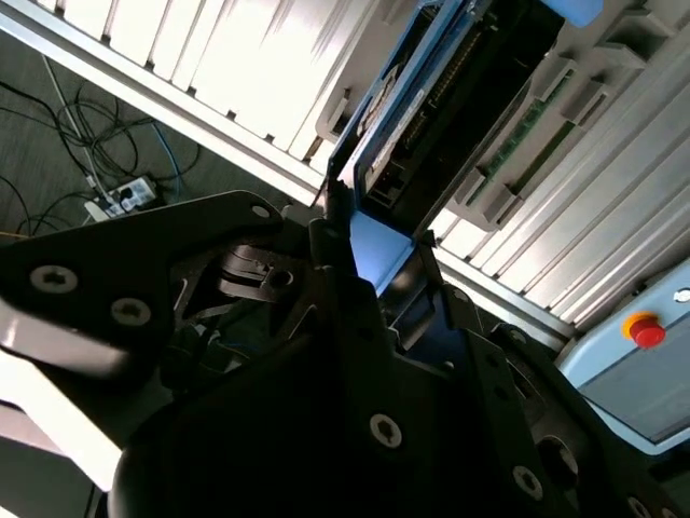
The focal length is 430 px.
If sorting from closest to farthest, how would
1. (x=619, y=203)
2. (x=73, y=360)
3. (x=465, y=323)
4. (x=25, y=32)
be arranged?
(x=73, y=360), (x=465, y=323), (x=25, y=32), (x=619, y=203)

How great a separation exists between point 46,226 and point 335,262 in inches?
63.22

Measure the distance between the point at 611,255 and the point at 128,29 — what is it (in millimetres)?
511

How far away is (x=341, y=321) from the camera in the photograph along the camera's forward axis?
0.08 m

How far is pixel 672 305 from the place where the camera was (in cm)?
43.3

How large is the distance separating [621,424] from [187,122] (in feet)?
1.99

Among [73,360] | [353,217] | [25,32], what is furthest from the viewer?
[25,32]

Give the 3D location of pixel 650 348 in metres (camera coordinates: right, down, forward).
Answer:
(0.317, 0.094, 0.436)

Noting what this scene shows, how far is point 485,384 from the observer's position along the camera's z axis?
84 mm

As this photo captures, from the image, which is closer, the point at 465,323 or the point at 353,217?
the point at 465,323

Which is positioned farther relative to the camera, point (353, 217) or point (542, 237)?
point (542, 237)

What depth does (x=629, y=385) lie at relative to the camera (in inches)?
19.43

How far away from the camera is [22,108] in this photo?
3.936 ft

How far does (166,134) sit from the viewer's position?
1.23 meters

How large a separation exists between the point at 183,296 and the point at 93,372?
2.9 cm

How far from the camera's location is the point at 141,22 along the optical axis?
354 millimetres

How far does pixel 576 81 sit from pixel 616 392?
1.190ft

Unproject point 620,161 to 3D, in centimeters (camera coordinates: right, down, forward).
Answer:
(26.1, -9.0, 39.7)

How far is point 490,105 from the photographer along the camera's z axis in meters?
0.12

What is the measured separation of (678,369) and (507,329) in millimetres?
503

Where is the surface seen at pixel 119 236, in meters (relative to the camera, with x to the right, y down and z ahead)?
(-0.043, -0.004, 0.081)

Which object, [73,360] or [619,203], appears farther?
[619,203]

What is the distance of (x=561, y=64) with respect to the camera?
1.111 ft
